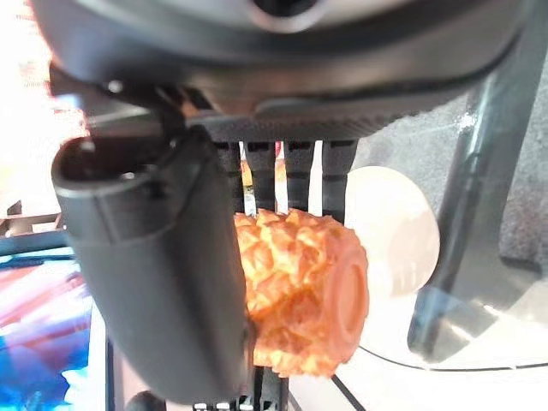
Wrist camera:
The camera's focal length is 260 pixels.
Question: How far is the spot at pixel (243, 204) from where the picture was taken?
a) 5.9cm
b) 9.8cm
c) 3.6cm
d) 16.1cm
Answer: d

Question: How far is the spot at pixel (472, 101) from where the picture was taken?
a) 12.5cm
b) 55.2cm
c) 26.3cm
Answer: c

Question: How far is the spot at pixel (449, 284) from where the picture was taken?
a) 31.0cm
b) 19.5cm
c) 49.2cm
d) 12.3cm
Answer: a

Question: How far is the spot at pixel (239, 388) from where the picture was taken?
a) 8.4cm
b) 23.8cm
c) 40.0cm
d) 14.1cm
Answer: a

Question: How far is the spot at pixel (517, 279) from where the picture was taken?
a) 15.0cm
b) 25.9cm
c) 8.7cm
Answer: b

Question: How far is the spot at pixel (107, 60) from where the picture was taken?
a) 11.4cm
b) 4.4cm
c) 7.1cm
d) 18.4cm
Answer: b

